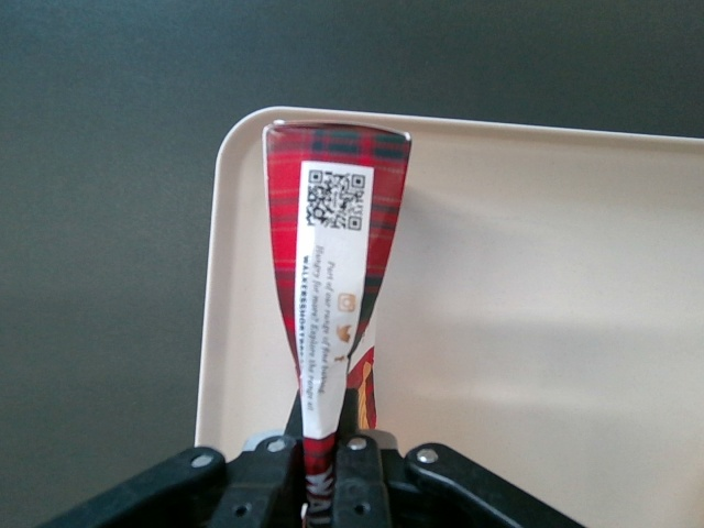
Does pixel (350, 468) fall at a range of less than 24 centimeters from the camera? Answer in JSON.

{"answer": true}

Could you estimate how far pixel (425, 169) is from the camera, in centimeters? Answer in JSON.

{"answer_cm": 23.6}

Range to pixel (589, 261), in centimeters? Answer in JSON.

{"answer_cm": 23.5}

Tell me how far into the scene pixel (28, 288) sits, measured from the camera. Answer in centimeters. Answer in JSON.

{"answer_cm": 24.1}

For this image, determine the depth of pixel (111, 271). Answer in centimeters. Answer in JSON.

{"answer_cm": 24.0}

